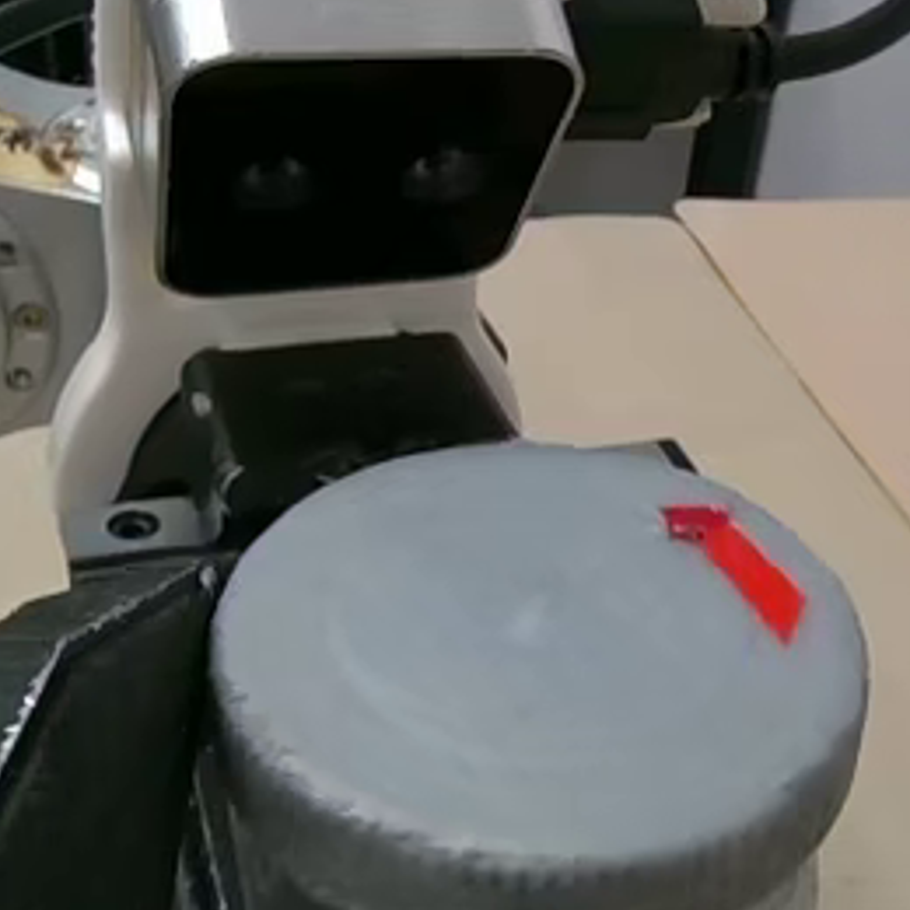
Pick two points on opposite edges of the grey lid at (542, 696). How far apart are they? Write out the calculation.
True size ≈ 4.4 cm
Opposite edges: (218, 696), (866, 696)
Apparent size = 866 - 218 = 648 px
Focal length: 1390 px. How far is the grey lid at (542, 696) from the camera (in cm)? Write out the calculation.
Distance from the camera = focal length × true size / apparent size = 1390 × 4.4 / 648 = 9.4 cm
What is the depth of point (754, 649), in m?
0.10
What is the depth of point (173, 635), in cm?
8.6
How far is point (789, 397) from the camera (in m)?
0.57
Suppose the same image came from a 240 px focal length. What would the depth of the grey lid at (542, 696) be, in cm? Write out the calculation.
Distance from the camera = focal length × true size / apparent size = 240 × 4.4 / 648 = 1.6 cm
